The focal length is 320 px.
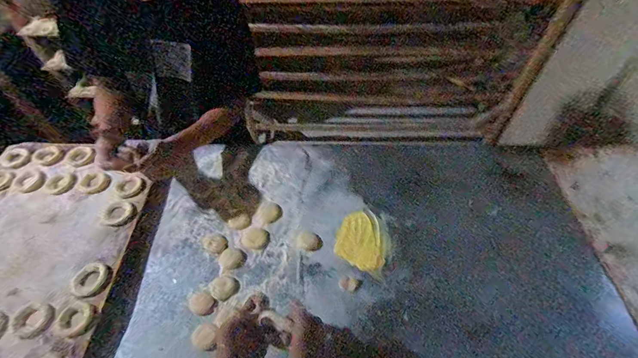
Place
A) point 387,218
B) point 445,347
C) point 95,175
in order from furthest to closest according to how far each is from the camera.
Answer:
point 95,175 → point 387,218 → point 445,347

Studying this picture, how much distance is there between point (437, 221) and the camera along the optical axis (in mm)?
751

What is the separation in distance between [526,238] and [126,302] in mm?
847

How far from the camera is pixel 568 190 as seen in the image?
0.795m

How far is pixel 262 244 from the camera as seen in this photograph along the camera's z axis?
0.736 metres

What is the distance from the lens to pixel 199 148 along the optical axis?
0.882 metres

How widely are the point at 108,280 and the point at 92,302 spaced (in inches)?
1.83

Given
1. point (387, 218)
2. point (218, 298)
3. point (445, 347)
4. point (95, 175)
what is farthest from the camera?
point (95, 175)

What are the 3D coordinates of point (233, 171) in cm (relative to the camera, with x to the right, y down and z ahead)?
(-22.8, -2.0, 85.9)

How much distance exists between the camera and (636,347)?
0.535 metres

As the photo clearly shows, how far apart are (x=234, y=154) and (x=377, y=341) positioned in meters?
0.579

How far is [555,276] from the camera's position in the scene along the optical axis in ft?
2.059

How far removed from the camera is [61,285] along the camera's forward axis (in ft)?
2.197

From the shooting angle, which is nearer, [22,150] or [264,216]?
[264,216]

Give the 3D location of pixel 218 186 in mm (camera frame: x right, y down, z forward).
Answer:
(-260, 19, 836)

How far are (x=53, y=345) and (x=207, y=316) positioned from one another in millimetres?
273

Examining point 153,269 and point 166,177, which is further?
point 166,177

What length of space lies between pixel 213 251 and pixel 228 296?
0.110 meters

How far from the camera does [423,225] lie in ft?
2.434

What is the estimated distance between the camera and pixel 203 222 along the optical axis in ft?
2.556

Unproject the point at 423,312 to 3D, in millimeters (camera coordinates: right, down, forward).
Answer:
(198, 253, 614)

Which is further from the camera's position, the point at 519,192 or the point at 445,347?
the point at 519,192

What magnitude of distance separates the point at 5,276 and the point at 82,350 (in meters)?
0.279
